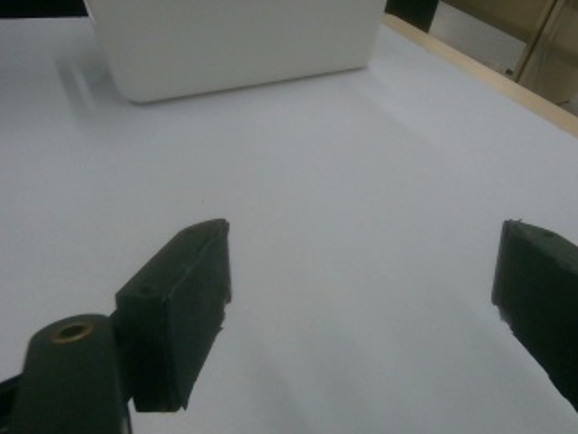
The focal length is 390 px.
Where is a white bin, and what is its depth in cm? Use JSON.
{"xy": [223, 42], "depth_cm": 33.4}
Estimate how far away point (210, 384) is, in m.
0.181
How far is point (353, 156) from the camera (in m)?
0.323
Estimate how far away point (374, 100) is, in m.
0.396
